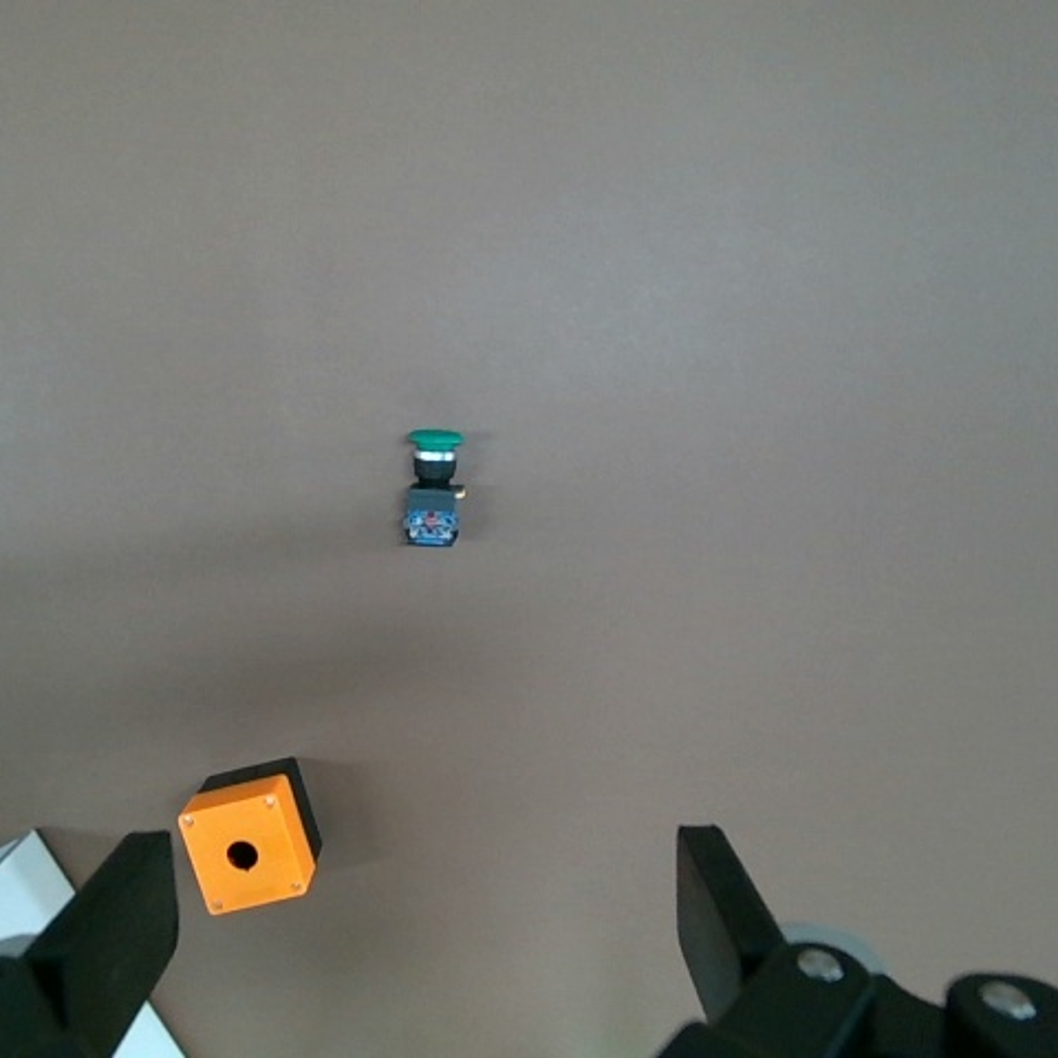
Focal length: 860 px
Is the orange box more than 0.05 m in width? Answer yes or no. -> Yes
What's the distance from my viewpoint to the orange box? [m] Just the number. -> 0.592
